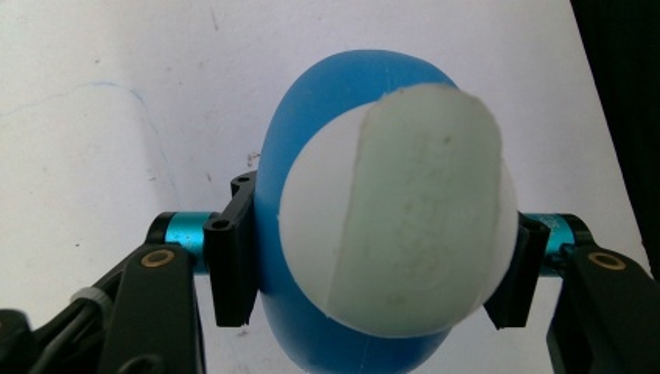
Operator: What distance separates the point at (459, 197) from the camera? Reply in plain English.
Robot: 58 mm, roughly.
Operator: How far apart, point to point, are the point at (318, 261) and the blue shoulder near (291, 120)? Reply in plain English.
Robot: About 37 mm.
Operator: Which is more close to camera, the point at (467, 323) or the cap near (397, 211)? Reply in plain English.
Robot: The closer one is the cap near (397, 211).
Operator: am i right that the point at (629, 226) is further from camera than the blue shoulder near (291, 120)
Robot: Yes
Operator: The cap near (397, 211) from the point at (27, 290), distance? Reply in plain English.
Robot: Estimated: 281 mm.
Operator: Distance from the point at (467, 323) to the point at (629, 226)? Reply in plain English.
Robot: About 131 mm apart.
Operator: quick check: the point at (472, 80) or the point at (318, 261) closer to cam? Reply in plain English.
Robot: The point at (318, 261) is closest.
Operator: What is the depth value of the point at (656, 198)? Reply in plain English.
Robot: The camera is 240 mm from the point at (656, 198).
